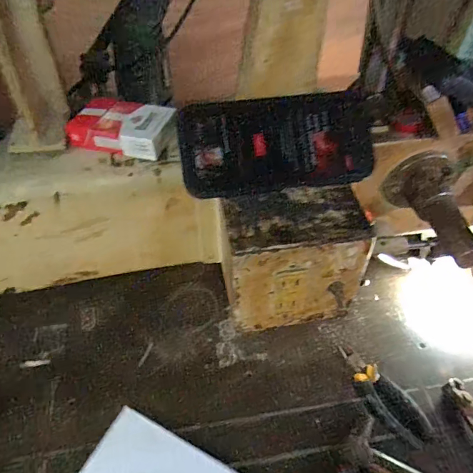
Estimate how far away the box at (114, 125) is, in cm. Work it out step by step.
Edges: (67, 123), (172, 139)
Physical size across the line of sight ≈ 10.3 cm
Size in the image = √((172 - 67)² + (139 - 123)²) = 106 px
Focal length ≈ 410 px
Distance = focal length · physical size / size in the image = 410 · 10.3 / 106 = 39.8 cm
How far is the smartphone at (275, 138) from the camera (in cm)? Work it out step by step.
Edges: (179, 154), (372, 138)
Physical size across the line of sight ≈ 17.3 cm
Size in the image = √((372 - 179)² + (154 - 138)²) = 194 px
Distance = focal length · physical size / size in the image = 410 · 17.3 / 194 = 36.6 cm
